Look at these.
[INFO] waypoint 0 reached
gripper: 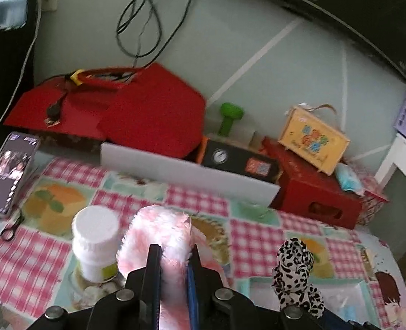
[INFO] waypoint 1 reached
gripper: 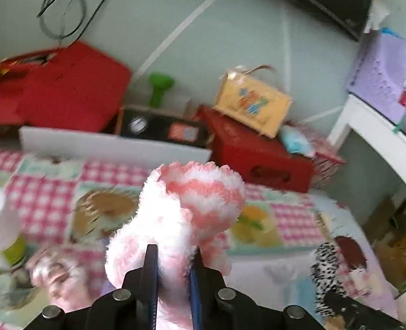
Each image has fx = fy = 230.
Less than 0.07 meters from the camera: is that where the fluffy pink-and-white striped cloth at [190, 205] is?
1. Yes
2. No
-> 2.
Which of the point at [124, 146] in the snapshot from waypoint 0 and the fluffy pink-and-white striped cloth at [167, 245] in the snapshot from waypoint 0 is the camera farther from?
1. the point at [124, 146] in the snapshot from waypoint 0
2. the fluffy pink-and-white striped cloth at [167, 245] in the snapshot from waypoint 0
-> 1.
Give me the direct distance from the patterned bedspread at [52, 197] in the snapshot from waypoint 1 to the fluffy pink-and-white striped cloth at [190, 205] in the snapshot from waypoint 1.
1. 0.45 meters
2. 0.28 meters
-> 2.
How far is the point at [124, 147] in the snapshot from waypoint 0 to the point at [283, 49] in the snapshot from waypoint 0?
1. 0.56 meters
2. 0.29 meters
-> 1.
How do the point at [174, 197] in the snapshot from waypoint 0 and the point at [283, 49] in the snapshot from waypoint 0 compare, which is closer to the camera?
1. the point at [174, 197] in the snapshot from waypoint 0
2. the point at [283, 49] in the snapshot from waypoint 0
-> 1.
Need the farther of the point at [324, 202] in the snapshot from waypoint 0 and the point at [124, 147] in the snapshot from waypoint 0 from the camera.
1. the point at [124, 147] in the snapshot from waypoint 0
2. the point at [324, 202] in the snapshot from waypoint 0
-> 2.
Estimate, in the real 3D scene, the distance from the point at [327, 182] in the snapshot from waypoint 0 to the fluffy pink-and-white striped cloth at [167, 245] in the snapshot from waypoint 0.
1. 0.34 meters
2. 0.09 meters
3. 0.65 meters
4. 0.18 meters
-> 3.
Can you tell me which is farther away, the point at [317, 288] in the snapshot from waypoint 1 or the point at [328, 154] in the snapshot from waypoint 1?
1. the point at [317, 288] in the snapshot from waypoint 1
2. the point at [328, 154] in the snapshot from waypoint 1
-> 2.
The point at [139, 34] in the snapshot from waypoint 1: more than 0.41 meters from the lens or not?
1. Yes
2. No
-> 1.
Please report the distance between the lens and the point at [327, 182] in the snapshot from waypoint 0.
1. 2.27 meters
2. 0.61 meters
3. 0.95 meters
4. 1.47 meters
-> 2.
